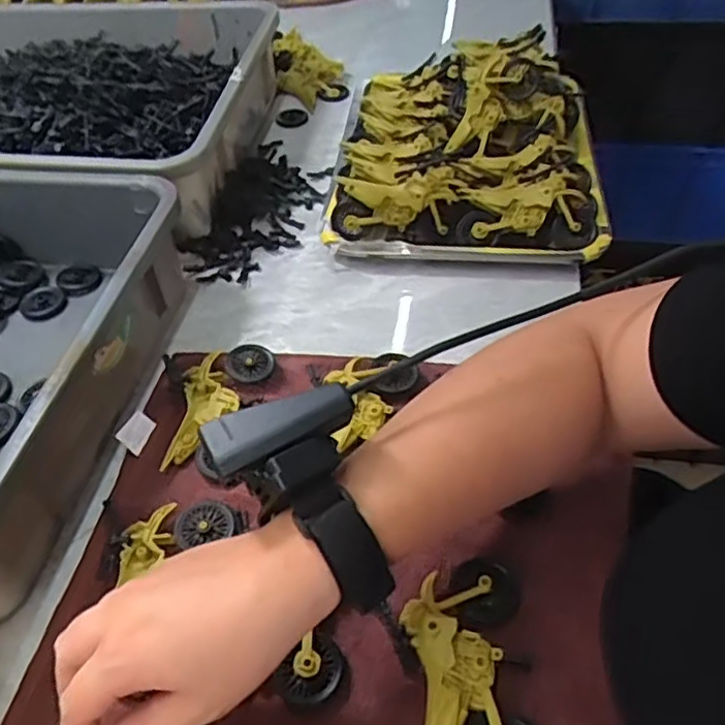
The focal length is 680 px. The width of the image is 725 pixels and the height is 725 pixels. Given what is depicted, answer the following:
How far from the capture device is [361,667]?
37.1 cm

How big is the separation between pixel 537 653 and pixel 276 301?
0.353 metres

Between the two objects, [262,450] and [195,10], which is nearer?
[262,450]

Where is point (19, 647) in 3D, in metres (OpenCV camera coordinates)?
(-0.203, 0.168, 0.399)

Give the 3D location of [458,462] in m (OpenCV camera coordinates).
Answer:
(0.046, 0.048, 0.326)

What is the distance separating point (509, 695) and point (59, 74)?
0.687m

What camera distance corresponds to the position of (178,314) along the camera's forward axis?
1.930 ft

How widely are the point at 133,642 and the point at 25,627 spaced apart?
17.5 cm

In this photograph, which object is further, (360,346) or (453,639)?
(360,346)

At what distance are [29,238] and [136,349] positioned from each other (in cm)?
17.3

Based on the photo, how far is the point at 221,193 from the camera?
668 mm

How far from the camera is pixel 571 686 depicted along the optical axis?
1.181ft

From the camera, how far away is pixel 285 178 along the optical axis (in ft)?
2.296

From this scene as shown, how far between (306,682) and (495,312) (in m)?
0.348

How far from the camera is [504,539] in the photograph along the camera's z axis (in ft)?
1.355

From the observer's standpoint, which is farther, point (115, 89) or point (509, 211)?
point (115, 89)

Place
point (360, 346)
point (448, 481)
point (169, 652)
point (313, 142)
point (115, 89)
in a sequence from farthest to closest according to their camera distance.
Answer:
1. point (313, 142)
2. point (115, 89)
3. point (360, 346)
4. point (448, 481)
5. point (169, 652)

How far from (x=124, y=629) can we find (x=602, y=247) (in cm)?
49.1

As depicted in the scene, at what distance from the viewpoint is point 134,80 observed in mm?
723

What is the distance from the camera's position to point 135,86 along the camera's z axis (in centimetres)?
71.8

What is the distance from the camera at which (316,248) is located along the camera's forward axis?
0.636 m

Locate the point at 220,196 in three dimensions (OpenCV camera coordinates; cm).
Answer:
(-14.0, -16.4, 66.8)

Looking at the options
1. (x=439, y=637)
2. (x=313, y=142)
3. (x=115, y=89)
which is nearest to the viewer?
(x=439, y=637)
